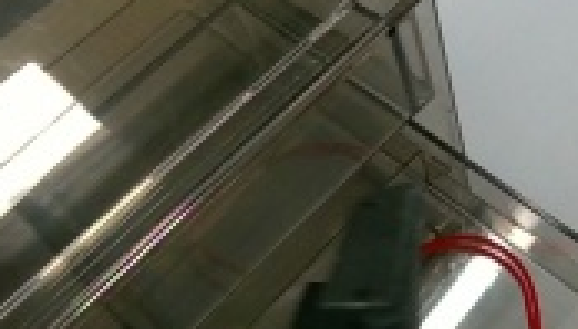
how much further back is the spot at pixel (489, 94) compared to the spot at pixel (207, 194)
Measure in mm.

127 millimeters

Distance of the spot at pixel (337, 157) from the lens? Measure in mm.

157 millimeters

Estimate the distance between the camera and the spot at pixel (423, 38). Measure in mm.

145 millimeters

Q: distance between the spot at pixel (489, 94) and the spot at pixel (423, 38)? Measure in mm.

116 millimeters

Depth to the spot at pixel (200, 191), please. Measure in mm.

126 millimeters

